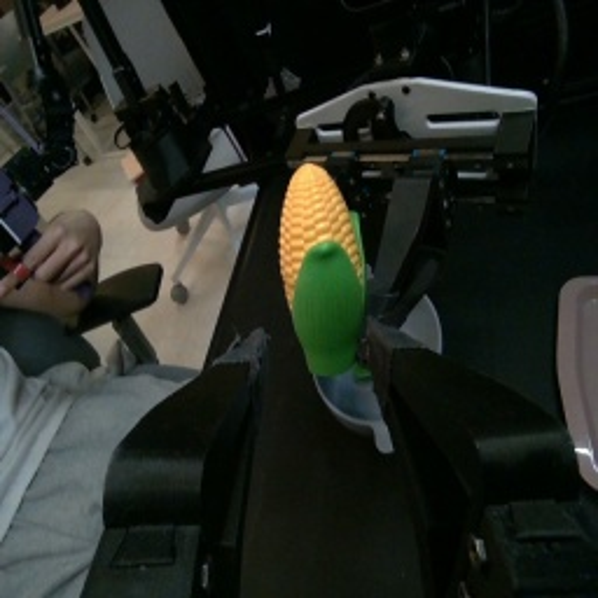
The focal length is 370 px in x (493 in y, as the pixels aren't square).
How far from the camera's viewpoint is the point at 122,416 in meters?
0.571

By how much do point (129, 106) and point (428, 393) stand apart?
0.585 m

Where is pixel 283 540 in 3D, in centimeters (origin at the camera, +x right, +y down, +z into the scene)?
(-1.2, 14.3, 28.9)

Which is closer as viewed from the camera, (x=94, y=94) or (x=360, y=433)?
(x=360, y=433)

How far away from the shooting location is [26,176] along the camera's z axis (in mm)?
468

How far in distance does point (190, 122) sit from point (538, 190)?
50.3cm

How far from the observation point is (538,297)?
30.7 centimetres

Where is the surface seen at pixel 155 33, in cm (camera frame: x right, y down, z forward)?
(-25.7, -35.6, 64.9)

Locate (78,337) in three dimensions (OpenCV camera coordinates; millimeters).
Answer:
(-445, 58, 733)

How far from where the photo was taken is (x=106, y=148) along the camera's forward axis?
2156 mm

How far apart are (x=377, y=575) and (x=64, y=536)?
0.452 m

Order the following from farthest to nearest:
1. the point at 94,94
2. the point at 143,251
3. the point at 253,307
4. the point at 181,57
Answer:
the point at 94,94, the point at 143,251, the point at 181,57, the point at 253,307

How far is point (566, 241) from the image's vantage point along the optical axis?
0.323 m

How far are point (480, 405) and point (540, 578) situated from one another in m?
0.027

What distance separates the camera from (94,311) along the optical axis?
2.178 ft

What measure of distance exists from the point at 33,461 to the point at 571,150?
0.754 metres

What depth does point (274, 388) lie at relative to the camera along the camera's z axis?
369 millimetres

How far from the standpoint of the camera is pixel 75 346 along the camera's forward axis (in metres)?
0.734

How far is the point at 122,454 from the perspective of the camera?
2.91 inches

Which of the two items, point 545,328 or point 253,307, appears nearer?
point 545,328

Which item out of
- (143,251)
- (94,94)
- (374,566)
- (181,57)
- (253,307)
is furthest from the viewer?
(94,94)

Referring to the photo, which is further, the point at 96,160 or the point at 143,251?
the point at 96,160

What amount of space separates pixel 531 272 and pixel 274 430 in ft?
0.837
